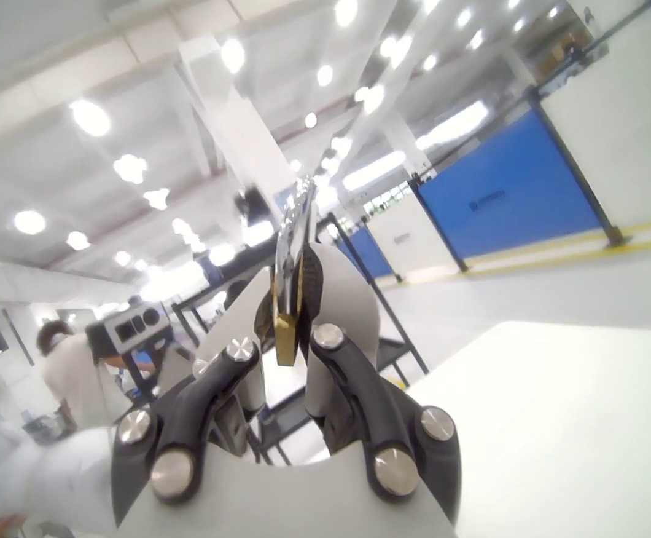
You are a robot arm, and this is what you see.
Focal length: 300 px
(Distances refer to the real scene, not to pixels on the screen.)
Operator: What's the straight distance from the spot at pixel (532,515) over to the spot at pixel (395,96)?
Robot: Roughly 5.40 meters
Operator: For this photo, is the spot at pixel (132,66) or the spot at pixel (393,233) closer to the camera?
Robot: The spot at pixel (132,66)
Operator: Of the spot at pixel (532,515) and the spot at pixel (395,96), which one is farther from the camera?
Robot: The spot at pixel (395,96)
